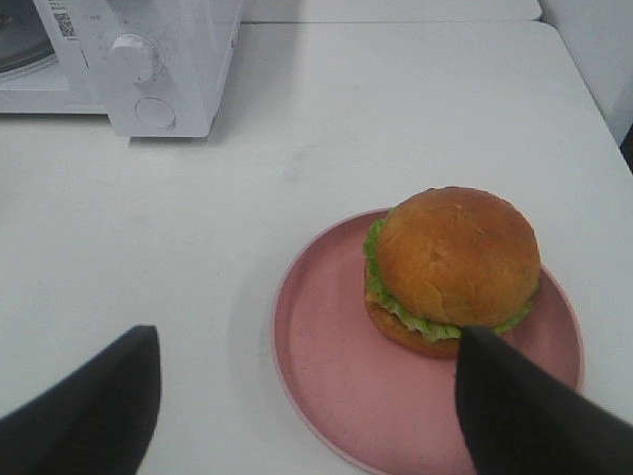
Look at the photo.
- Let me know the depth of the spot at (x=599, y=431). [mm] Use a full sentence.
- Relative to the camera, the spot at (x=599, y=431) sits at a depth of 79 millimetres.
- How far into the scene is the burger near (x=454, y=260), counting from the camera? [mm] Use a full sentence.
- Relative to the camera, the burger near (x=454, y=260) sits at a depth of 307 millimetres.
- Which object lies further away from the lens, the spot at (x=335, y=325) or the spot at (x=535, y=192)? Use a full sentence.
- For the spot at (x=335, y=325) versus the spot at (x=535, y=192), the deeper object is the spot at (x=535, y=192).
